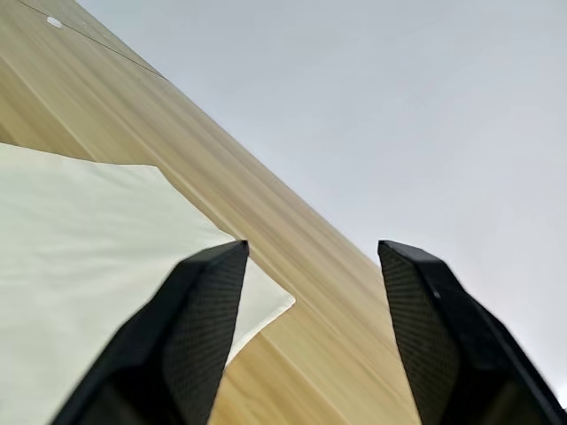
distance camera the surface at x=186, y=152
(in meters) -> 0.468 meters
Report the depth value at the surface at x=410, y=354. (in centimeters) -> 7.4 centimeters
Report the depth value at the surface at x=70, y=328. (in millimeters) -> 174 millimeters
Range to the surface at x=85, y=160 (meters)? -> 0.296 meters
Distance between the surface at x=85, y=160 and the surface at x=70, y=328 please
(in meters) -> 0.202 meters
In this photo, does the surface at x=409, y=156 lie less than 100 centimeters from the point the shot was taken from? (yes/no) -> Yes
